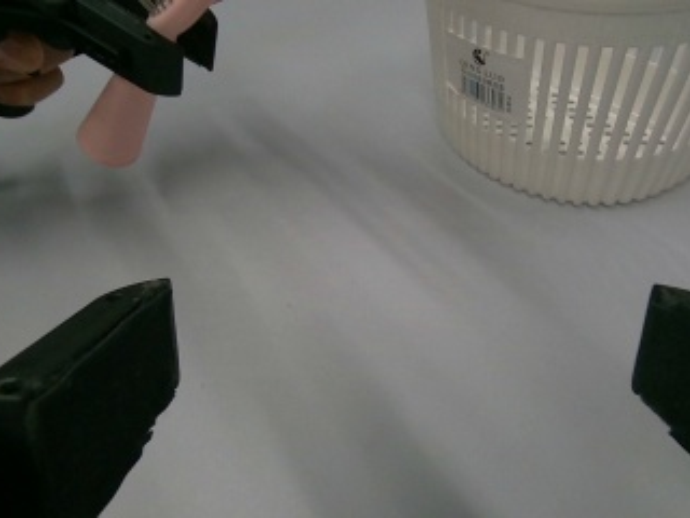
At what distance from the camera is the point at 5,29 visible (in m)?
0.173

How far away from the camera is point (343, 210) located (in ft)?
0.832

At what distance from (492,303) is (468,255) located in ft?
0.092

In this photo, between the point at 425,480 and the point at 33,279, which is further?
the point at 33,279

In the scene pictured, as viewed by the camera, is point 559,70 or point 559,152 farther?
point 559,152

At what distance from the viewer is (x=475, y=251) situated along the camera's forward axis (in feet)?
0.716

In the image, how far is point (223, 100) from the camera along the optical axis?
359 millimetres

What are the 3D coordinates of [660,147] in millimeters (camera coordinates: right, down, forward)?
(135, -47, 195)

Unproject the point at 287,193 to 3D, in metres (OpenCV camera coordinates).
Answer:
(-0.033, -0.038, 0.272)

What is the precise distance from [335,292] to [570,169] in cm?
12.1

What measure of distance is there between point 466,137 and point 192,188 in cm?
16.7

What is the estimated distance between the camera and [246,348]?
208 mm

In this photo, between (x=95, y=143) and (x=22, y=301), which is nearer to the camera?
(x=95, y=143)

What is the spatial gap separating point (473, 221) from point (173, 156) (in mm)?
208

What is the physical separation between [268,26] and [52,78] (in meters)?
0.250

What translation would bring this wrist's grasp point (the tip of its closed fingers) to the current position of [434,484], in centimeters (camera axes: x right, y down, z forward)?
(1.8, 7.0, 4.5)

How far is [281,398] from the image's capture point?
0.619 feet

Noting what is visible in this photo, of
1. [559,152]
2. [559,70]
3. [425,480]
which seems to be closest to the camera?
[425,480]

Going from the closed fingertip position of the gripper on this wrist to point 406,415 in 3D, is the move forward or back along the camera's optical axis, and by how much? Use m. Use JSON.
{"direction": "forward", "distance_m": 0.062}

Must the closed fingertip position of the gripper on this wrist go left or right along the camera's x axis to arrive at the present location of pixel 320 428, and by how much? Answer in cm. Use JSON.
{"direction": "left", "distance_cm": 2.1}

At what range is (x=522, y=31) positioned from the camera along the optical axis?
176 mm

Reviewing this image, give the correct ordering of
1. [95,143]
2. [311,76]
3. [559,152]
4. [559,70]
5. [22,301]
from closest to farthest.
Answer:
1. [559,70]
2. [559,152]
3. [95,143]
4. [22,301]
5. [311,76]

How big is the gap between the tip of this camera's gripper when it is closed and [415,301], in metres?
0.097

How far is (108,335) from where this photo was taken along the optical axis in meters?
0.069

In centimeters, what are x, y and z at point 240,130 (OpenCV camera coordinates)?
(-7.2, -8.9, 32.7)

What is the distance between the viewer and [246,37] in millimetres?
427

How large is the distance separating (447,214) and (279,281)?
0.297 ft
